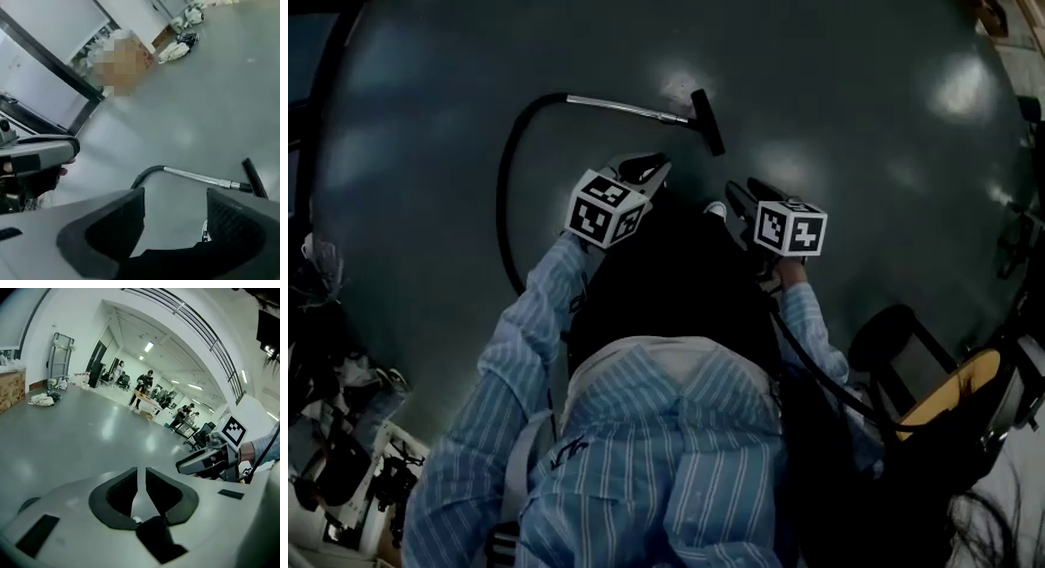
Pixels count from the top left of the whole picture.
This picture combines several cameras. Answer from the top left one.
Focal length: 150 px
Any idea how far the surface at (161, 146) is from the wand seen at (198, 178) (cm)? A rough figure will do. About 38 cm.
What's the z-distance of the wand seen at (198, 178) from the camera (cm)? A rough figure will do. About 75 cm.
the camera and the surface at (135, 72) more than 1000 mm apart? Yes.
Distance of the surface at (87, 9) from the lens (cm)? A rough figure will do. About 153 cm.
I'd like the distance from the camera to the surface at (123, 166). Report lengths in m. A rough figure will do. About 1.23 m.
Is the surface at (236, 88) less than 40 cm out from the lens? No.
